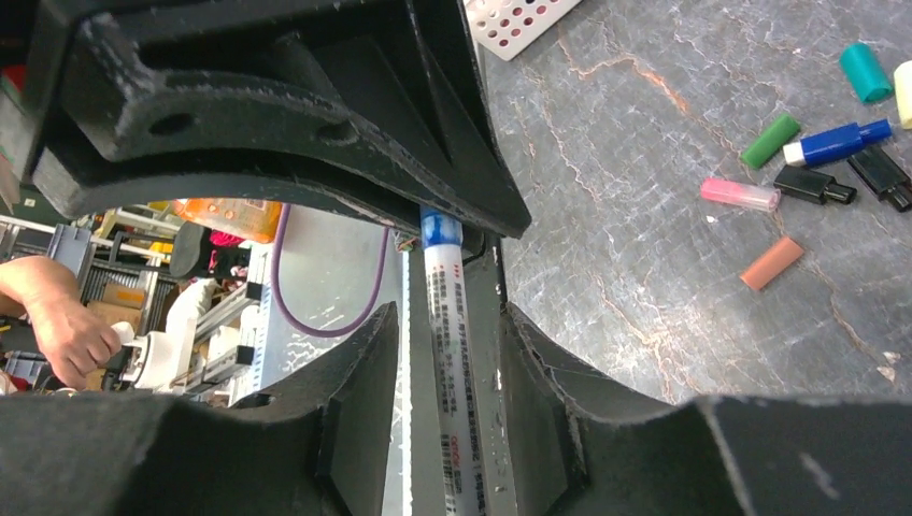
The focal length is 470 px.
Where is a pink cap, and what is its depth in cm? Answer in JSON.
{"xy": [720, 190], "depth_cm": 26.7}
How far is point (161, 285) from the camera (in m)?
3.360
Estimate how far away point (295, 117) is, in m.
0.090
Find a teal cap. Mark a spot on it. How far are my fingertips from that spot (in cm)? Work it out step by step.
Where the fingertips would meet: pixel (448, 312), depth ≈ 15.0 cm
Teal cap: pixel (859, 63), depth ≈ 23.4 cm
Forward = object depth - fingertip depth = 23.4 - 15.0 = 8.4 cm
Right of the fingertips ≈ 20.8 cm
Down from the fingertips ≈ -11.6 cm
Total distance = sqrt(forward^2 + right^2 + down^2) = sqrt(8.4^2 + 20.8^2 + (-11.6)^2) = 25.3 cm
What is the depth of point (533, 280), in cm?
36.4
